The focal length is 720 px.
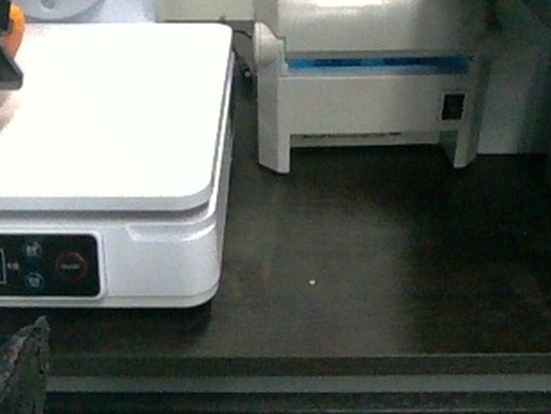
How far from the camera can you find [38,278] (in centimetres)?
38.1

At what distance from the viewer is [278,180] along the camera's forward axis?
560 mm

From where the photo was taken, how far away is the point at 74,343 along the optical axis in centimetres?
39.9

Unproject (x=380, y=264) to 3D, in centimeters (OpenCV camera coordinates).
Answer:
(6.7, 3.7, 46.8)

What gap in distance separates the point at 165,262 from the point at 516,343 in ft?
0.654

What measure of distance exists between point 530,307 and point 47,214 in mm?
281

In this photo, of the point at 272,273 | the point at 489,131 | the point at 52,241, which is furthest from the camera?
the point at 489,131

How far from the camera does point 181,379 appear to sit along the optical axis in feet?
1.324

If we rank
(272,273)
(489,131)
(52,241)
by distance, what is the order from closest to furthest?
(52,241) → (272,273) → (489,131)

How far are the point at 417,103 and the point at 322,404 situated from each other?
0.771 feet

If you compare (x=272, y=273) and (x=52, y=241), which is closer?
(x=52, y=241)

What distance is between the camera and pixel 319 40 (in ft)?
1.659

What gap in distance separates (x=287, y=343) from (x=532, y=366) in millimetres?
136

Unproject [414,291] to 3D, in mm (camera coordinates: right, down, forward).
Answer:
(85, 51, 444)

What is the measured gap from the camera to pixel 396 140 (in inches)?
23.40

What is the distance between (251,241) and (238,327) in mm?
87

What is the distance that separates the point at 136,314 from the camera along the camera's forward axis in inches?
16.49

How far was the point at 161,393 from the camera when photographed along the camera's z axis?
1.344ft

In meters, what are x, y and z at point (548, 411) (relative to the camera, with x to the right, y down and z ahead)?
(0.157, 0.117, 0.421)

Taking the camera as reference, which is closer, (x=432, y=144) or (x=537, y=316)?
(x=537, y=316)

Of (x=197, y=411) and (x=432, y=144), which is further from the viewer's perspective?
(x=432, y=144)

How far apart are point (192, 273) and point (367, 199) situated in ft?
0.609

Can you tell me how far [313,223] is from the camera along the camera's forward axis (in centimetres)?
51.0
